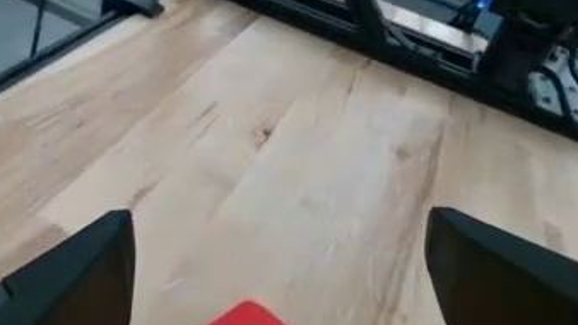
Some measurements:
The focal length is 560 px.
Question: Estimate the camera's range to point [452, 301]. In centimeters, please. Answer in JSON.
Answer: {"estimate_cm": 10.2}

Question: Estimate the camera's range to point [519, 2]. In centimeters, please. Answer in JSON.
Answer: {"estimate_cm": 54.1}

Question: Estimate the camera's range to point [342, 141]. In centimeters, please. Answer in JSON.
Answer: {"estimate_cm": 46.3}

